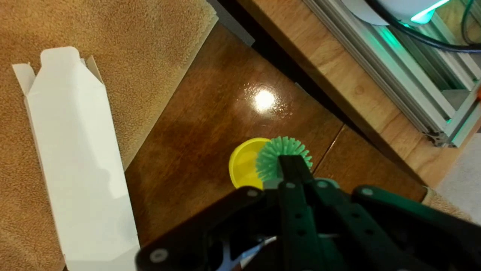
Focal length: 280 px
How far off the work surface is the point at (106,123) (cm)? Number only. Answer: 4.5
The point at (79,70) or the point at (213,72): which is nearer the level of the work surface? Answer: point at (213,72)
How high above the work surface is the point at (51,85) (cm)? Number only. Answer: 4.8
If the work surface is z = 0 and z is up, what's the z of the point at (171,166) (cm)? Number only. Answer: 0.0
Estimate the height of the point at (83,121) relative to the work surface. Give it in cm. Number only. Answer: 4.6
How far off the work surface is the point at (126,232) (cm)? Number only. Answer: 4.1
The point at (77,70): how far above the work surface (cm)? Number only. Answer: 4.8
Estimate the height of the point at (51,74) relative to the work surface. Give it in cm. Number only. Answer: 4.8
